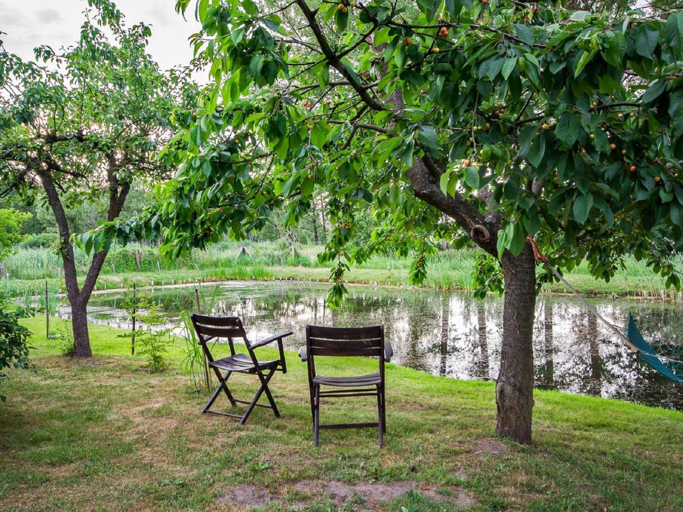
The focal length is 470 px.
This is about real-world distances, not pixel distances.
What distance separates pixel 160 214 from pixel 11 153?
386cm

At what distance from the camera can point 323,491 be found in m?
2.79

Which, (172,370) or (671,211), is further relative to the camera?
(172,370)

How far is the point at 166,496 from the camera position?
270 cm

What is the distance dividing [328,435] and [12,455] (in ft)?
7.41

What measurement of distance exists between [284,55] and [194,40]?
1.64ft

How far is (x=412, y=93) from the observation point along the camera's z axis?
257 cm

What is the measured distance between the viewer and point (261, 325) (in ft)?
34.0

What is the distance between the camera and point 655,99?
1.66 m

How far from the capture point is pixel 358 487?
9.31 ft

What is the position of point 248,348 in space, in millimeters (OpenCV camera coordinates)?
(-748, 744, 3775)

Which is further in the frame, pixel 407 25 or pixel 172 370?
pixel 172 370

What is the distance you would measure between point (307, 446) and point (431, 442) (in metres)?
0.94

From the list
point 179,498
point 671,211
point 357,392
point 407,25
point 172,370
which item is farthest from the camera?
point 172,370

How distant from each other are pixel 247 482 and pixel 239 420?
48.6 inches

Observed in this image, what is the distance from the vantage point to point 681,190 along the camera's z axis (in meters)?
1.78

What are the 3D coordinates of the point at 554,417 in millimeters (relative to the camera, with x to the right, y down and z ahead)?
(2088, 1586, 4598)

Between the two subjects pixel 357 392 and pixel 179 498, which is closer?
pixel 179 498

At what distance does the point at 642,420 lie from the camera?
4656 mm

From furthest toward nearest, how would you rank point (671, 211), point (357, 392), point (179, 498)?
point (357, 392) → point (179, 498) → point (671, 211)

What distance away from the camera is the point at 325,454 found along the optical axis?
3.36 m

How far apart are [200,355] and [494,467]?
321 centimetres

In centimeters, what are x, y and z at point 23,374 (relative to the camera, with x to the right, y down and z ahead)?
(-386, 143, 570)
